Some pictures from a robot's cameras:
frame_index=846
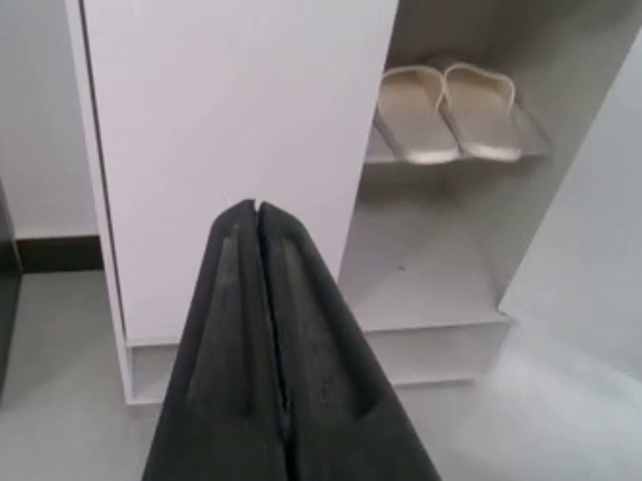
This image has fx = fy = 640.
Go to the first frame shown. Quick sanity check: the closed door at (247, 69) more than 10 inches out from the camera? Yes.
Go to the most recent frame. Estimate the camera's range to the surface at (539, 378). 34.1 inches.
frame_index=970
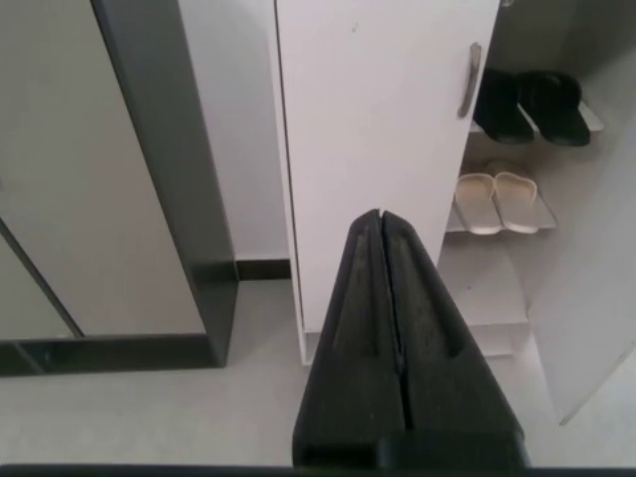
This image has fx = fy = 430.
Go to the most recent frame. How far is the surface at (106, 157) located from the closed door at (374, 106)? 13.0 inches.
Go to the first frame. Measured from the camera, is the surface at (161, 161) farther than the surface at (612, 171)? No.
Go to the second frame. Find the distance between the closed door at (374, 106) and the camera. 19.7 inches.
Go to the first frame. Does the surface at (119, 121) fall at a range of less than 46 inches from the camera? Yes.
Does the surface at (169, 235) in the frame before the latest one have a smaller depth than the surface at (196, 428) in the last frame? Yes.
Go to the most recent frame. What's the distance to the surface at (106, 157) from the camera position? 21.5 inches.
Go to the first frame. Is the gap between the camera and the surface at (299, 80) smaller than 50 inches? Yes.
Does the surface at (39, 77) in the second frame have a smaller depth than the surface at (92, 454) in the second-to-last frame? Yes.
